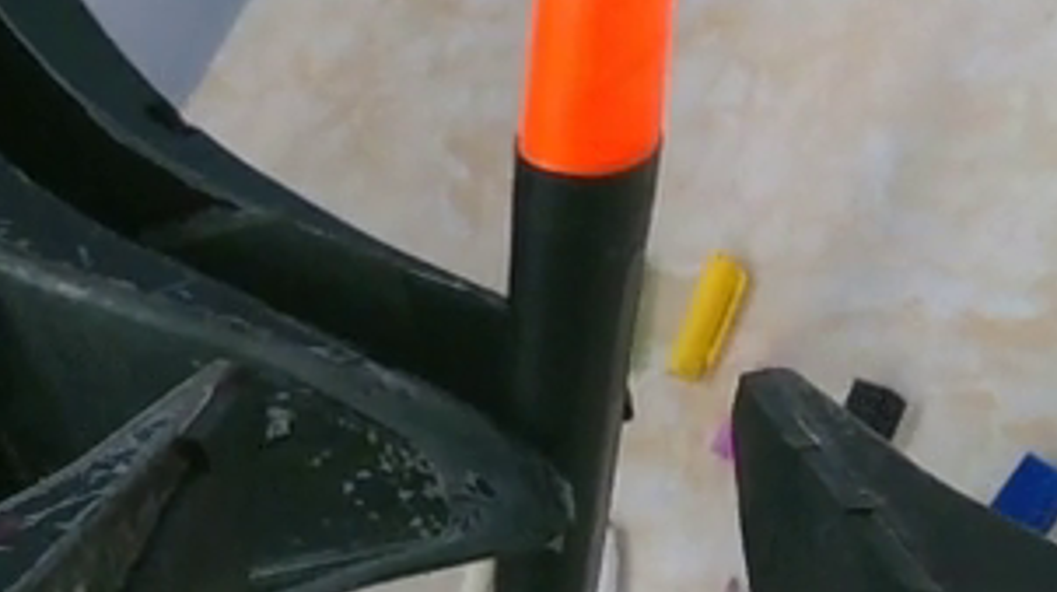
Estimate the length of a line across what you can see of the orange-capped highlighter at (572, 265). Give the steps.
True span ≈ 1.5 cm
Edges: (514, 260), (639, 272)
Span in the image = √((639 - 514)² + (272 - 260)²) = 126 px
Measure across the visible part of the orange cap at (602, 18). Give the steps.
True span ≈ 1.5 cm
Edges: (532, 11), (668, 25)
Span in the image = √((668 - 532)² + (25 - 11)²) = 137 px
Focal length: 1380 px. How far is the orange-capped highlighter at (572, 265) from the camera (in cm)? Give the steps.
Distance = focal length × true span / span in the image = 1380 × 1.5 / 126 = 16.4 cm
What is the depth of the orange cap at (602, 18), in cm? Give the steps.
Distance = focal length × true span / span in the image = 1380 × 1.5 / 137 = 15.1 cm
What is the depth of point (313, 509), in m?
0.174
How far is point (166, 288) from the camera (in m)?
0.171
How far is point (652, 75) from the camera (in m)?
0.156
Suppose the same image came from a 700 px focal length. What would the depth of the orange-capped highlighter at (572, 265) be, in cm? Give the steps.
Distance = focal length × true span / span in the image = 700 × 1.5 / 126 = 8.3 cm
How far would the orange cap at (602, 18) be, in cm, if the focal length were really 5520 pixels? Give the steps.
Distance = focal length × true span / span in the image = 5520 × 1.5 / 137 = 60.4 cm
